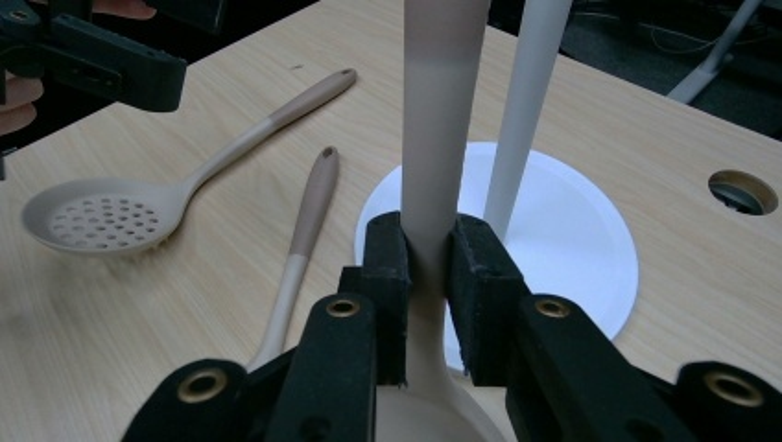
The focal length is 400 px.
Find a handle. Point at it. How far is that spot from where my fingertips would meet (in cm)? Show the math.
Where the fingertips would meet: pixel (422, 243), depth ≈ 11.2 cm
Handle: pixel (340, 80), depth ≈ 43.3 cm
Forward = object depth - fingertip depth = 43.3 - 11.2 = 32.1 cm
Right of the fingertips ≈ -6.3 cm
Down from the fingertips ≈ -15.8 cm
Straight-line distance = √(forward² + right² + down²) = √(32.1² + (-6.3)² + (-15.8)²) = 36.3 cm
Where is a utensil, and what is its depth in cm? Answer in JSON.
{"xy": [102, 216], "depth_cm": 32.3}
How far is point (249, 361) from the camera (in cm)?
26.9
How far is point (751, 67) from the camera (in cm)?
142.6
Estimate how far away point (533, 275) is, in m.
0.29
